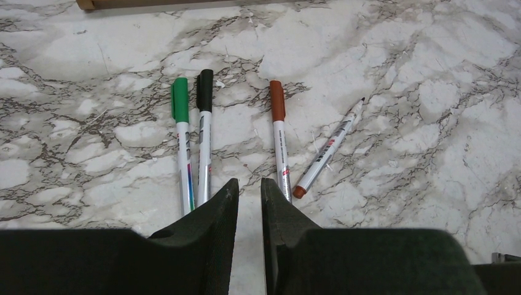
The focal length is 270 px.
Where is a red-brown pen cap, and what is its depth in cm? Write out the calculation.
Pixel: (276, 86)
Endpoints: (275, 80), (279, 120)
Apparent size = √((279 - 275)² + (120 - 80)²) = 40 px
Actual size ≈ 3.9 cm
Distance from the camera = focal length · actual size / apparent size = 270 · 3.9 / 40 = 26.3 cm
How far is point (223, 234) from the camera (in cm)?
8.6
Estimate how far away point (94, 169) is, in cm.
20.2
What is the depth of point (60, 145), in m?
0.201
